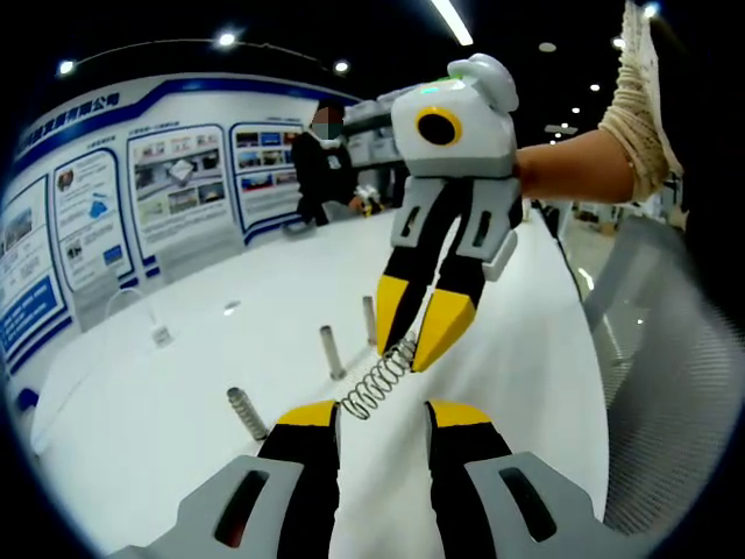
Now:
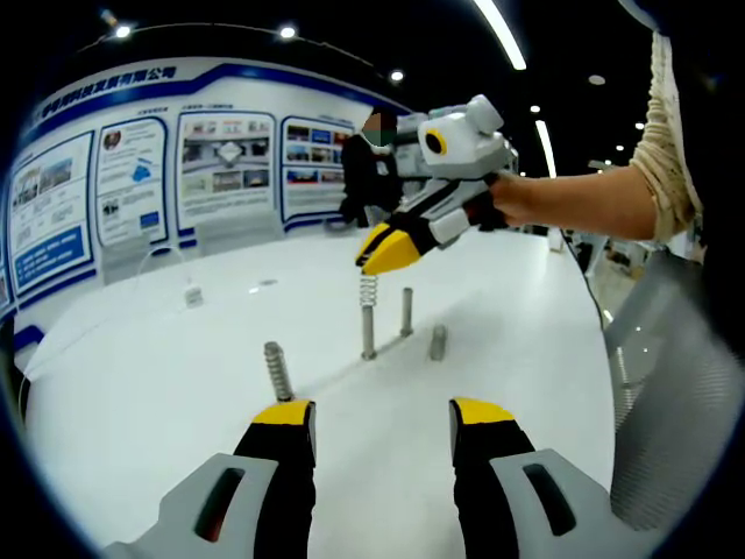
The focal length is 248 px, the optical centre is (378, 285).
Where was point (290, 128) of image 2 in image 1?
[238, 136]
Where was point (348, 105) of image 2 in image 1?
[294, 103]
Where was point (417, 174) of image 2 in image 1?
[370, 161]
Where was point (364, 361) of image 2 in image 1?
[335, 381]
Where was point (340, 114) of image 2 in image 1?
[287, 113]
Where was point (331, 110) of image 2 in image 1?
[277, 110]
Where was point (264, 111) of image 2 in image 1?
[211, 122]
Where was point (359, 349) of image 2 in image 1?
[327, 369]
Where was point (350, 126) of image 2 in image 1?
[299, 124]
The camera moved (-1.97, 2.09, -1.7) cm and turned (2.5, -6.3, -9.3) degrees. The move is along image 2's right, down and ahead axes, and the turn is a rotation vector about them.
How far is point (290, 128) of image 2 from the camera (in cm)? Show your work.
Match in image 1: (238, 136)
Lens distortion: too large to triangulate
Depth ≈ 193.6 cm
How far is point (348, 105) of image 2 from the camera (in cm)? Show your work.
Match in image 1: (294, 103)
Lens distortion: too large to triangulate
Depth ≈ 232.3 cm
